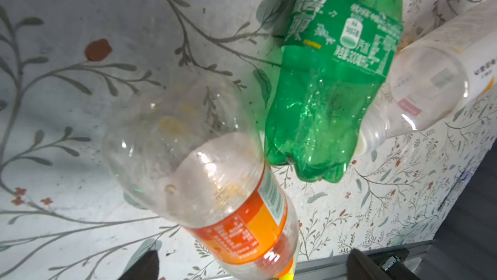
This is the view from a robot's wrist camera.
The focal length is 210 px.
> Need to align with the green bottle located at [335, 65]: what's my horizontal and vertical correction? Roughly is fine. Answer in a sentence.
Move the gripper 2 inches to the right and 3 inches up.
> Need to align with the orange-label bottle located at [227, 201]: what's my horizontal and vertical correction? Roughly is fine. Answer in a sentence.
Move the gripper 0 inches to the left and 1 inch up.
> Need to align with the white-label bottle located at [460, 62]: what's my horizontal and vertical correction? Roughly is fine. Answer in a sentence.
Move the gripper 6 inches to the right and 3 inches up.
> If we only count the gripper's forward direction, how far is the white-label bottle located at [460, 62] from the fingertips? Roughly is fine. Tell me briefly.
Roughly 4 inches.
